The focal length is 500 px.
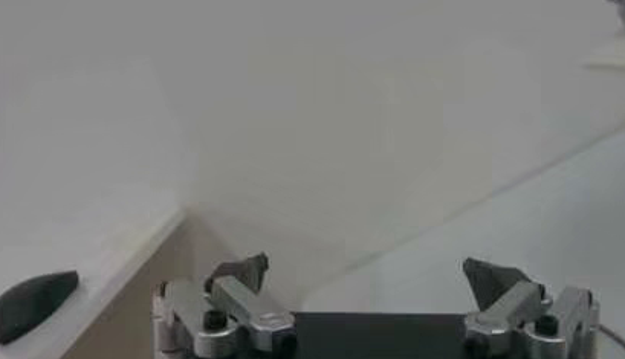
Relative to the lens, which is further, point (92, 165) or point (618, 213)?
point (92, 165)

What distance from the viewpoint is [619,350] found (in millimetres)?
363

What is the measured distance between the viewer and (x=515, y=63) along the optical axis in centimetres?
61.3

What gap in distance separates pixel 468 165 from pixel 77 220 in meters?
0.547

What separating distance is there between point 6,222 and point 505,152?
694 mm

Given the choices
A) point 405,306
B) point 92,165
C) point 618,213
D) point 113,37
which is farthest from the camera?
point 92,165

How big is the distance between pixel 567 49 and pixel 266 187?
1.416 ft

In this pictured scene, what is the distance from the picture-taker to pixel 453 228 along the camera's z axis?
2.151 feet

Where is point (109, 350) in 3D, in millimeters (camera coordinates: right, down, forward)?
(-300, 252, 786)

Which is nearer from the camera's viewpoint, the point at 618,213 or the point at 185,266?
the point at 618,213

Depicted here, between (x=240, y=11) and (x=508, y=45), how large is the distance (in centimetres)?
33.6

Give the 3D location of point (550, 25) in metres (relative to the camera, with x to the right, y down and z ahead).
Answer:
(0.298, -0.192, 0.593)

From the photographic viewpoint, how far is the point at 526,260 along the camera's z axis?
51.7cm

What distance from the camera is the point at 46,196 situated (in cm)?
71.7

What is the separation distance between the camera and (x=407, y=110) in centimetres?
64.5

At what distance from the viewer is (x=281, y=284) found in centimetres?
75.4

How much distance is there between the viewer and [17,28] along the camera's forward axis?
0.631 m

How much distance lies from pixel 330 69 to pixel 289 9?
3.50 inches

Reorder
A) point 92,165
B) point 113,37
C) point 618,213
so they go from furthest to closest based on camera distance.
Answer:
point 92,165 > point 113,37 > point 618,213

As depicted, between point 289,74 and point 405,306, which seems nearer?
point 405,306

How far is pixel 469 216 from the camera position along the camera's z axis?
0.656 metres

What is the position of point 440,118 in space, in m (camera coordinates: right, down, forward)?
(0.169, -0.080, 0.645)

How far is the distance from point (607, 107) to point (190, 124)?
0.547m
